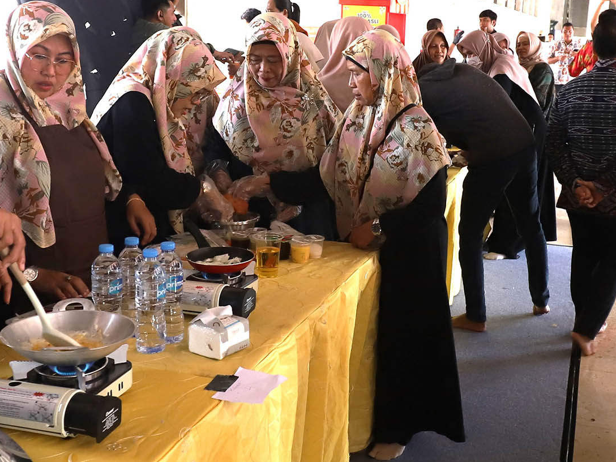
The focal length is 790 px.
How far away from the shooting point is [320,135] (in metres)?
2.90

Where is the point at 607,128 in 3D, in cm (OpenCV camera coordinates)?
(127, -44, 325)

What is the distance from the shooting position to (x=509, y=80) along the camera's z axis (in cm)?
493

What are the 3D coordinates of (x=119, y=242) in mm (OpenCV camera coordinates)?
(-578, 37, 2515)

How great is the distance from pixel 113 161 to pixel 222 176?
0.53 metres

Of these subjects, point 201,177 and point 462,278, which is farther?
point 462,278

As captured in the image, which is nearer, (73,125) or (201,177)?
(73,125)

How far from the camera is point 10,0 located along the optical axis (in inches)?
135

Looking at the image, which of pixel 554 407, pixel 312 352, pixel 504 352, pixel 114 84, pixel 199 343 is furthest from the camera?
pixel 504 352

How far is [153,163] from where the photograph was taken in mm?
2543

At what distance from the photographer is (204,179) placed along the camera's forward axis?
111 inches

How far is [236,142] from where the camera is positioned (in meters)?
2.90

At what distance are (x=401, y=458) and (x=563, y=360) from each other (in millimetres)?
1246

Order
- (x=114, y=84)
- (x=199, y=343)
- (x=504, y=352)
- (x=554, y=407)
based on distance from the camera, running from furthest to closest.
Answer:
(x=504, y=352)
(x=554, y=407)
(x=114, y=84)
(x=199, y=343)

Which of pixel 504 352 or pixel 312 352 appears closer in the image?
pixel 312 352

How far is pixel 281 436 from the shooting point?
1.80m

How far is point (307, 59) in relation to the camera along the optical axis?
2904 mm

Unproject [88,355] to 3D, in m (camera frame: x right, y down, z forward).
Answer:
(-0.37, 0.21, 1.38)

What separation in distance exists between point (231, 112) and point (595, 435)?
1.83 meters

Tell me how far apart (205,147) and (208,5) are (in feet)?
8.22

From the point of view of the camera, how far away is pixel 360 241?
8.54 feet

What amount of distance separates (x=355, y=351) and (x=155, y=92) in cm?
105

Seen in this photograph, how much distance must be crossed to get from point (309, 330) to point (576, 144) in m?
1.91
